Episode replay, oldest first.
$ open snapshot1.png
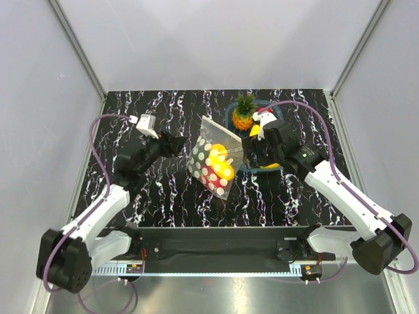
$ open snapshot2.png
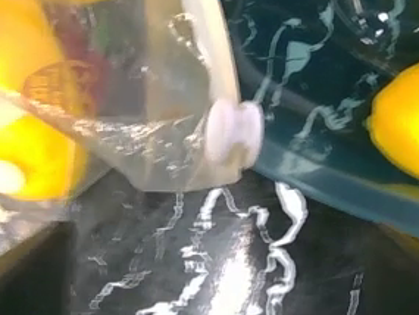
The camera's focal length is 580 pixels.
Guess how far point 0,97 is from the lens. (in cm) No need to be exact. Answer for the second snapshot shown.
20

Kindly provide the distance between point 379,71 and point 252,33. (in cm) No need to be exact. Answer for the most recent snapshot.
8

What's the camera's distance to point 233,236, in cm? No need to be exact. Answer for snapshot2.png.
35

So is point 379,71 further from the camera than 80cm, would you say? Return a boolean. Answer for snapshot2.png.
false

